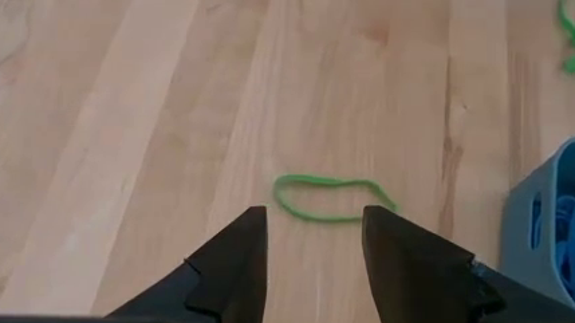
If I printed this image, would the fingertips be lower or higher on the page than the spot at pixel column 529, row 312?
Higher.

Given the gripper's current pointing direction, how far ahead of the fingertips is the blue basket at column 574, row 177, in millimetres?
146 mm.

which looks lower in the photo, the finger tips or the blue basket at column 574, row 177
The finger tips.

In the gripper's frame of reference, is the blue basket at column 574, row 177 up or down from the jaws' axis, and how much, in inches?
1.8 in down.

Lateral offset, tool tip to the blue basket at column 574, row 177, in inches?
6.7 in to the right.

